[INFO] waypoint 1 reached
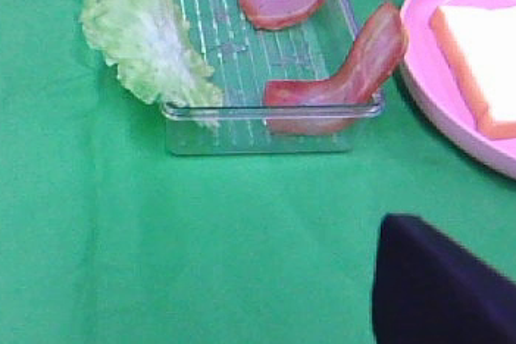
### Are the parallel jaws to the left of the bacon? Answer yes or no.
Yes

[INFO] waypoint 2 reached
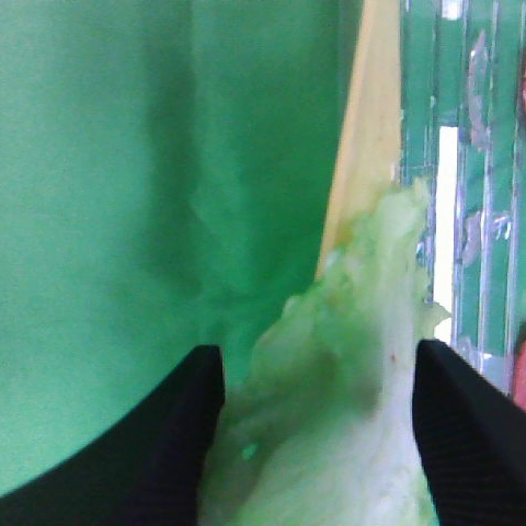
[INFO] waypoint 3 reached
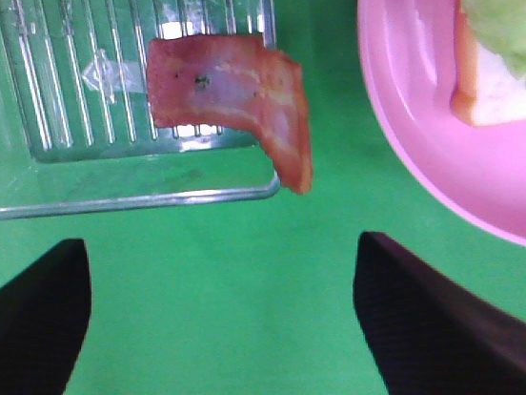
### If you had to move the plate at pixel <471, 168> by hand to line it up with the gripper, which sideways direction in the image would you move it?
left

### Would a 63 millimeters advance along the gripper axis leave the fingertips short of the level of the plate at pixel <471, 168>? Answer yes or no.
Yes

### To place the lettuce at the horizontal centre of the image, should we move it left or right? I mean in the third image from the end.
right

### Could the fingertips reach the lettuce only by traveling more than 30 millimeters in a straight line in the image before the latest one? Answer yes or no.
No

